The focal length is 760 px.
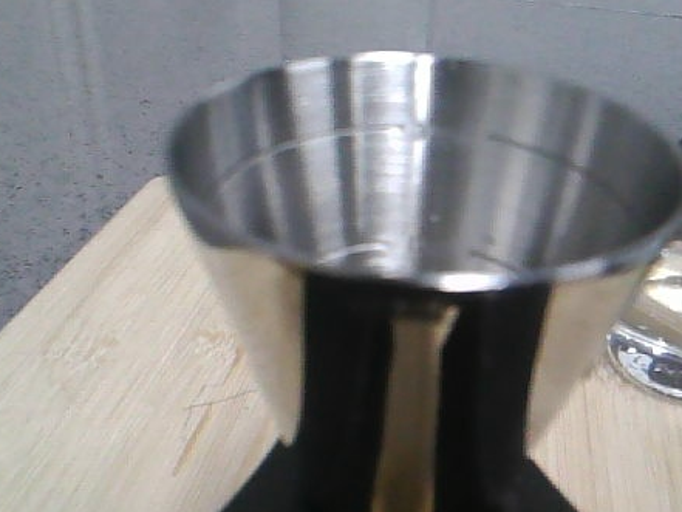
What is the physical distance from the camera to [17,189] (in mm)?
352

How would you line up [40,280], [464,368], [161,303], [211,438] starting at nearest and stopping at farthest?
[464,368] → [211,438] → [161,303] → [40,280]

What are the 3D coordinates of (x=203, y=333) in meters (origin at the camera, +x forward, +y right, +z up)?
(0.242, -0.043, -0.024)

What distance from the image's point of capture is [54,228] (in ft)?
1.067

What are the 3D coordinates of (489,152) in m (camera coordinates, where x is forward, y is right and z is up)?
(0.087, 0.017, 0.012)

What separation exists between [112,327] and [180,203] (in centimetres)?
19.2

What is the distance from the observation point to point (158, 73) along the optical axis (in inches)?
19.15

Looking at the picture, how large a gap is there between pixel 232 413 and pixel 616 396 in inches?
4.40

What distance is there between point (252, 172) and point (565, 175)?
34 mm

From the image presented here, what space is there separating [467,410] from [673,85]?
0.527 m

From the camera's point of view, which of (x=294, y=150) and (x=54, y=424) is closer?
(x=294, y=150)

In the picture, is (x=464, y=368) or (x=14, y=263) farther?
(x=14, y=263)

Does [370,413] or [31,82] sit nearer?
[370,413]

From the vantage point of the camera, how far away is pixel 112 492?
0.624ft

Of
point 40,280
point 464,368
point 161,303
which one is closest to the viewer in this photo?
point 464,368

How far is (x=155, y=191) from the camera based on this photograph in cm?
31.9

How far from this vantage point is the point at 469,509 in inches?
2.99

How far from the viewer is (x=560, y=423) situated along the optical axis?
21.3 centimetres

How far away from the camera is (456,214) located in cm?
8.8

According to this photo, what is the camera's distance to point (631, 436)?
0.210 m

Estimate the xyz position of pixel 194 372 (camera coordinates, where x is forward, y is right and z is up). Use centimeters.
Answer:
(22.7, -4.2, -3.4)

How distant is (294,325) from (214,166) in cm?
2.3

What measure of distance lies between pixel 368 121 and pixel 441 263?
1.8cm
